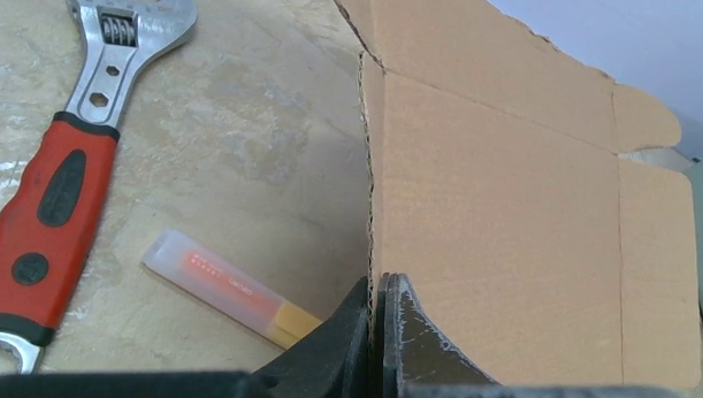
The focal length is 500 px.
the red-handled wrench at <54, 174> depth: 247 mm
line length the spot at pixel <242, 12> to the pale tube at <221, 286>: 205 mm
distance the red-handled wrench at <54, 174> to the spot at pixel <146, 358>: 97 mm
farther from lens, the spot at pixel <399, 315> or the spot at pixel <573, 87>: The spot at pixel <573, 87>
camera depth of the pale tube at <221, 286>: 267 mm
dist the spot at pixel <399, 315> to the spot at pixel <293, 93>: 277 mm
